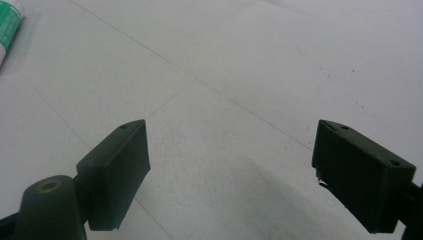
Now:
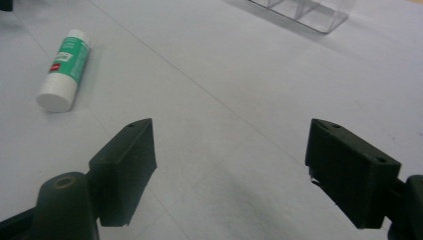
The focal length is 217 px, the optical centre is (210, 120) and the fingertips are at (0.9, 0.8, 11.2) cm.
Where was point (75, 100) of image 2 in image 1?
[2, 65]
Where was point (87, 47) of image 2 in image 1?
[18, 13]
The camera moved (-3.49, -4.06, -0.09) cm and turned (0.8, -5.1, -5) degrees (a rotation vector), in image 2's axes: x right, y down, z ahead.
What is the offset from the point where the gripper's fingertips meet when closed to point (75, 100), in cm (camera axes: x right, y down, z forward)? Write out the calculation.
Same point in image 1: (2, 65)
Lens distortion: small
Corrected for the turn = (2, 65) rotated by (-0.8, 5.1, 5) degrees = (42, 56)
Shift in y = 56 - 100 = -44 px
Pixels from centre = 56 - 120 = -64 px
Depth = (focal length · move down - pixels from centre · move ahead) / shift = (217 · (-4.06) - (-64) · (-0.09)) / (-44) = (-881.02 - 5.76) / (-44) = -886.78 / (-44) = 20.2 cm
Right of the camera = (x - centre x) · depth / focal length = (75 - 210) · 20.2 / 217 = -12.6 cm
Down from the camera = (y - centre y) · depth / focal length = (100 - 120) · 20.2 / 217 = -1.9 cm
Offset = (right, down, depth) - fingertips = (-12.6, -1.9, 20.2) - (0.9, 0.8, 11.2) = (-13.5, -2.7, 9.0) cm
Would closing now pinch that exact spot? no
